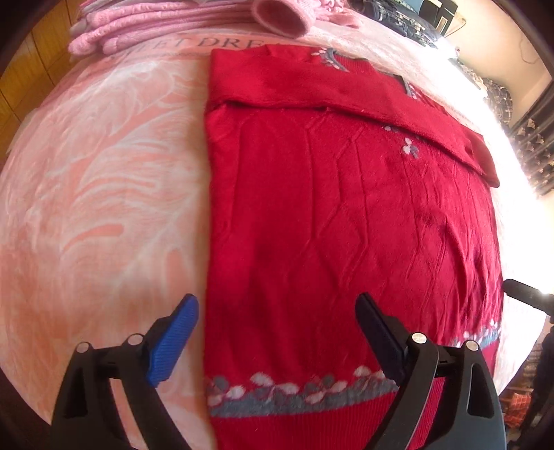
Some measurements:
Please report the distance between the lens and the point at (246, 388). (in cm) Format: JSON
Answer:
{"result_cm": 11}
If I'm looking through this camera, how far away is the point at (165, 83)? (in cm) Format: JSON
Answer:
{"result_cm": 19}
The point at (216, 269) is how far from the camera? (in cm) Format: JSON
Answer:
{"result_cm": 13}
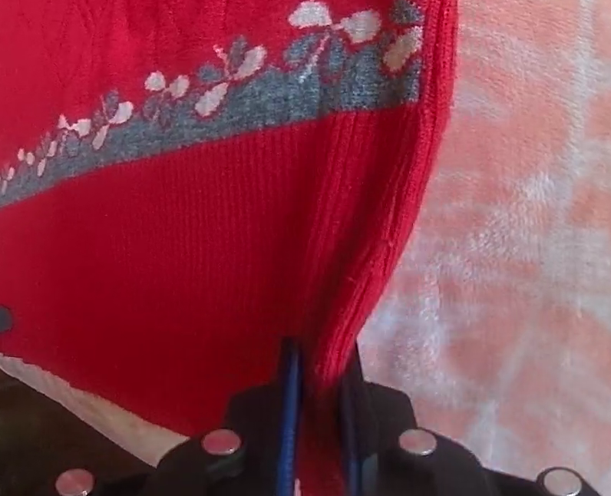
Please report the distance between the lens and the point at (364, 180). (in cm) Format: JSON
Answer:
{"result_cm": 12}
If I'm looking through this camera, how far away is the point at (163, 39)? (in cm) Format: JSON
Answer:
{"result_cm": 16}
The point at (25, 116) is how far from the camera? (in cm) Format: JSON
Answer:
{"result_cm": 25}
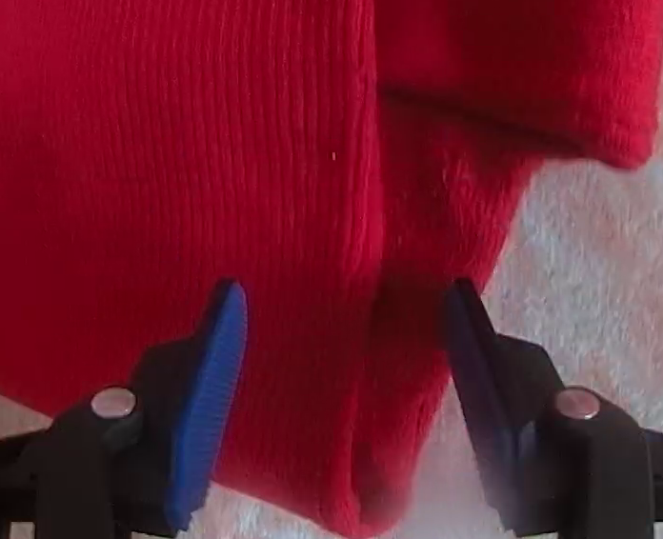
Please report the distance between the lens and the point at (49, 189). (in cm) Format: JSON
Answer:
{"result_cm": 17}
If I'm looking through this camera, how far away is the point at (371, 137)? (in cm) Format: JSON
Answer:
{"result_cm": 13}
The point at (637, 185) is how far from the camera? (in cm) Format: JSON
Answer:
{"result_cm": 11}
